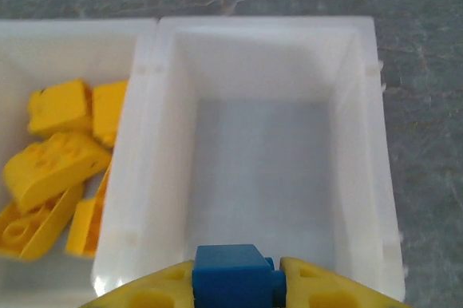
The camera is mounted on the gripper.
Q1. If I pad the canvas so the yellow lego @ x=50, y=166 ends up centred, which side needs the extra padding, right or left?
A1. Left.

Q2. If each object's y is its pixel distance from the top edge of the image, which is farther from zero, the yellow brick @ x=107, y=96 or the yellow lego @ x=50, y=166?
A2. The yellow lego.

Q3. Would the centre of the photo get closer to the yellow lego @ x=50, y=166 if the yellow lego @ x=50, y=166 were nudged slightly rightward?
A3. Yes.

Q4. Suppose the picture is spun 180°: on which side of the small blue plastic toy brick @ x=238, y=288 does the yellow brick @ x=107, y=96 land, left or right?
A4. Right.

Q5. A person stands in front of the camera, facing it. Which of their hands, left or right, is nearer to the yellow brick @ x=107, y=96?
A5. Right.

